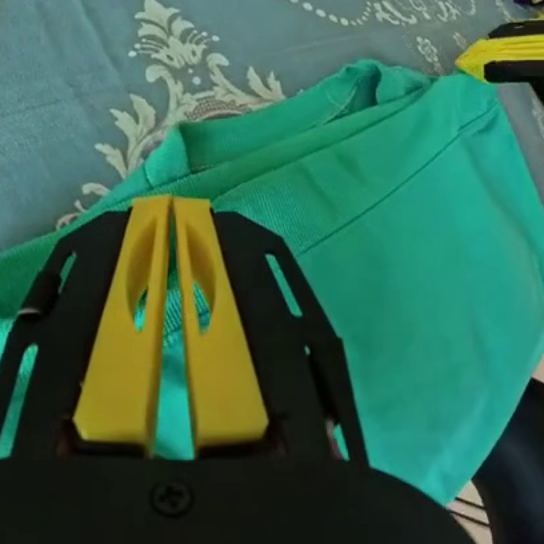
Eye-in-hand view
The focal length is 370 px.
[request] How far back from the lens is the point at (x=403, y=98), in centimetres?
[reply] 33.6 centimetres.
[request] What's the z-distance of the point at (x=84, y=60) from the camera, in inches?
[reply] 8.3 inches.
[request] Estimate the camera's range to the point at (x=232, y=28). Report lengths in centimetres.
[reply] 27.3 centimetres.
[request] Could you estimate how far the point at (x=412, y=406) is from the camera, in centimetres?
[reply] 30.8 centimetres.
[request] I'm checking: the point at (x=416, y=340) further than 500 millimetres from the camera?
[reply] No.
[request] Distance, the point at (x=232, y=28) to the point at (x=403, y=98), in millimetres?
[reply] 177 millimetres.
